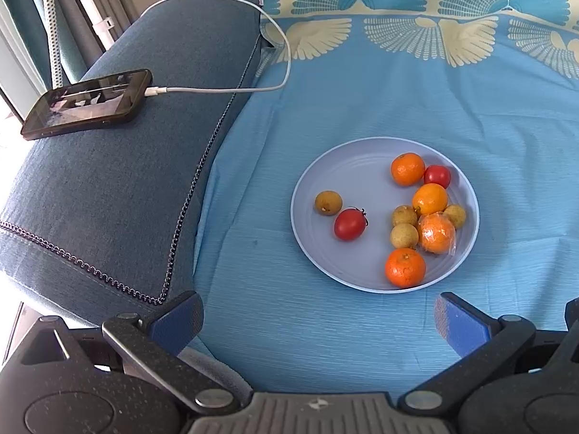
The plate: how wide (metres)? Just the number.

0.19

distance the blue cloth @ column 546, row 176 and the plate @ column 331, row 171
[metres] Just the number.

0.27

What depth would a depth sensor at the camera report for the phone (metres)? Just the number.

0.29

